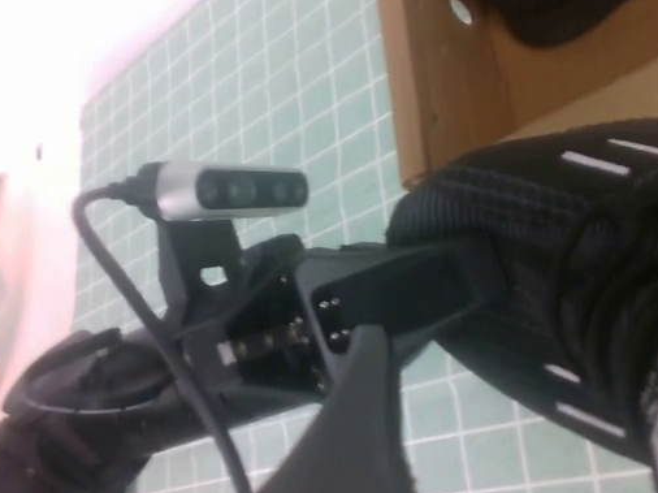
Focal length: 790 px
- Distance from the shoe @ [594, 229] to the point at [37, 159]?
A: 249mm
B: 541mm
C: 1173mm
- C
- how far is it the point at [168, 112] to the point at [421, 465]
A: 336mm
B: 624mm
- B
- How far is the shoe @ [594, 229] from me, looking through this camera?
A: 27mm
B: 117mm
C: 243mm
D: 56mm
- C
- Identify whichever of the point at [496, 69] and the point at [47, 224] lies farther from the camera.
A: the point at [496, 69]
B: the point at [47, 224]
- B
- How far is the point at [277, 176] away from the point at [47, 224]?
A: 509mm
B: 930mm
C: 279mm
D: 153mm
- B
- depth of the point at [174, 150]
A: 1009mm
B: 1845mm
- A
